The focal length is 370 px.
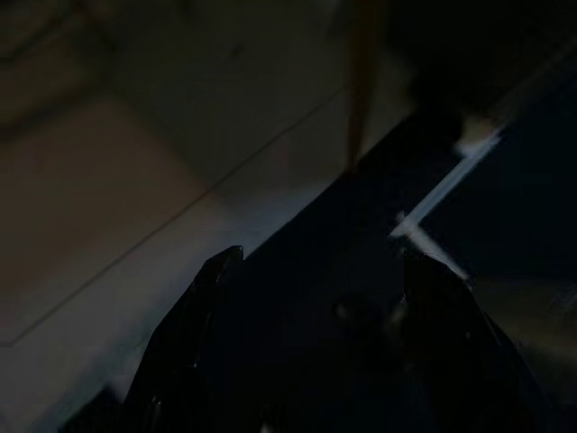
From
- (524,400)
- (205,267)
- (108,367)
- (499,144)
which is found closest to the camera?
(524,400)

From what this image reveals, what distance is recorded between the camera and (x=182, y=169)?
2.922 ft

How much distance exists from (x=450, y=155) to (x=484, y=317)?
1.035m

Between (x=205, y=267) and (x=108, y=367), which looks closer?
(x=205, y=267)

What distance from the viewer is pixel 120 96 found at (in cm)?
91.9

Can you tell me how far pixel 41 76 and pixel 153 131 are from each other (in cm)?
31.2

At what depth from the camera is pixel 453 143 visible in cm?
103.5

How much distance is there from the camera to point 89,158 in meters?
0.863

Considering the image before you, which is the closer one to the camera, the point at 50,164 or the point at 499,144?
the point at 50,164

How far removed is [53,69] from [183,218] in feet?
1.681

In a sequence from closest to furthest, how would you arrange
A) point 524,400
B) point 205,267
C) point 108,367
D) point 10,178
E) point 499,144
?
point 524,400, point 205,267, point 108,367, point 10,178, point 499,144

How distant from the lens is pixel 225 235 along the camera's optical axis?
0.855 metres

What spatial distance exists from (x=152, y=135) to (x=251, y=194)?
0.287m

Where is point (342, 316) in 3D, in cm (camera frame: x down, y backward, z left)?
(22.2, -81.9, -11.2)

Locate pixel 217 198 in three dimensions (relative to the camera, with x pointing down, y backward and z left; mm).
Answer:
(-45, -881, 178)

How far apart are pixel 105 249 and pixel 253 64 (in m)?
0.621

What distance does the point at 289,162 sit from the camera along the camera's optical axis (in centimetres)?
93.4

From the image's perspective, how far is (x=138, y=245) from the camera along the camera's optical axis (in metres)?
0.821

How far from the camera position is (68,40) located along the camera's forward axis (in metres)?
0.946

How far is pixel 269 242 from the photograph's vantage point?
2.823 feet

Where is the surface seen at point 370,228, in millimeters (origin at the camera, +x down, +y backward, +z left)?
(29, -901, -192)

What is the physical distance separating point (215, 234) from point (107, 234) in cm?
24.0

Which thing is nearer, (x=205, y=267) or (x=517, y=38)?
(x=205, y=267)
